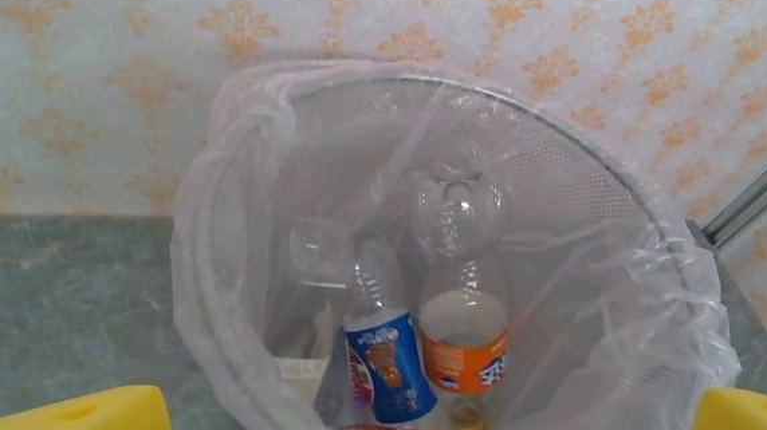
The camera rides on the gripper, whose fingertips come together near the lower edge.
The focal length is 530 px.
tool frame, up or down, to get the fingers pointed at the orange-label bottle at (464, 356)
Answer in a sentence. Go down.
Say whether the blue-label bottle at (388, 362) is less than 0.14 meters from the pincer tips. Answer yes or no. No.
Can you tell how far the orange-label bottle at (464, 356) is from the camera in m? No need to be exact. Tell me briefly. Maybe 0.40 meters.
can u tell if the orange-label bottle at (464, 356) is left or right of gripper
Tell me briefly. Right.
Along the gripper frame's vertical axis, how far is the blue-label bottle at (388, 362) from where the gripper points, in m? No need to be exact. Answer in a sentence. You'd move 0.20 meters down.
